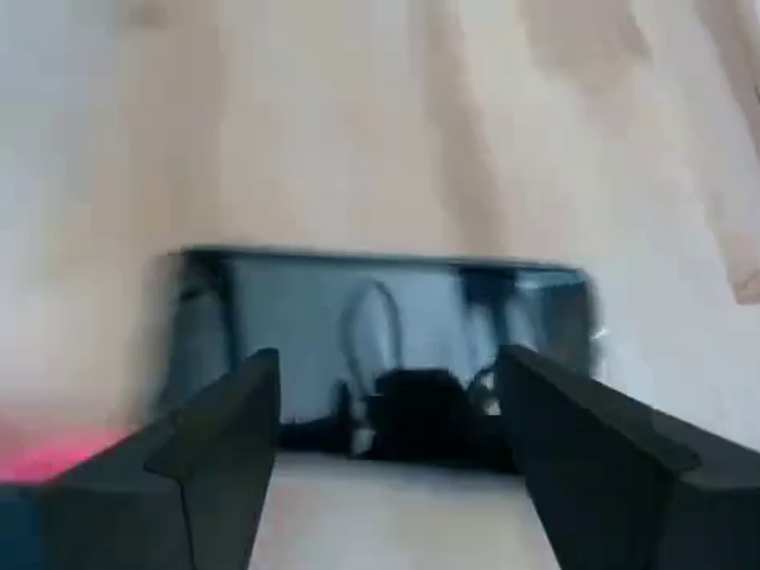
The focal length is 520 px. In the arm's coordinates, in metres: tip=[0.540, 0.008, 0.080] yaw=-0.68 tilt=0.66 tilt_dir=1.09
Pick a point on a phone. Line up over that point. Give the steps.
Phone: pixel (379, 360)
Going straight down, the gripper lands at: (409, 399)
Gap right in the image ≈ -0.010 m
Gap up in the image ≈ 0.014 m
Image right, in the arm's axes = (cos(yaw), sin(yaw)) = (cos(-0.68), sin(-0.68)) = (0.778, -0.629)
Image up, in the arm's axes = (-sin(yaw), cos(yaw)) = (0.629, 0.778)
Move = gap right × image right + gap up × image up = -0.010 × (0.778, -0.629) + 0.014 × (0.629, 0.778) = (0.001, 0.017) m
Goal = tip + move = (0.540, 0.008) + (0.001, 0.017) = (0.541, 0.025) m
Distance to move = √(0.001² + 0.017²) = 0.017 m
Lined up already (within 0.02 m)? 0.017 < 0.02, so yes
